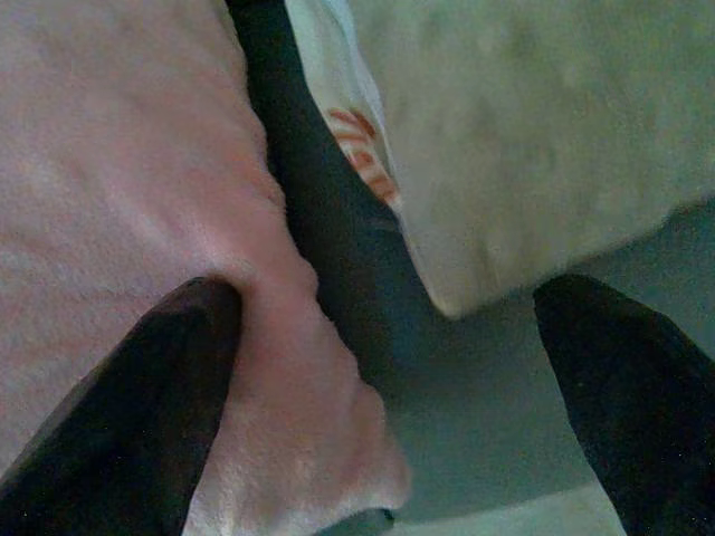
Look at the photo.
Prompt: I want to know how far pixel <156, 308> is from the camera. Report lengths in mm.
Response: Roughly 79 mm

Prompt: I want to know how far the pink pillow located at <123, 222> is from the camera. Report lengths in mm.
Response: Roughly 93 mm

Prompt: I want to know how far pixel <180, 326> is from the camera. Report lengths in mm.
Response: Roughly 74 mm

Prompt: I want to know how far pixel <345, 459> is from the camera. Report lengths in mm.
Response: Roughly 104 mm

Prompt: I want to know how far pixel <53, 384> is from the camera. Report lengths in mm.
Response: Roughly 86 mm

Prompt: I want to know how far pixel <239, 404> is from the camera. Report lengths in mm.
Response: Roughly 96 mm

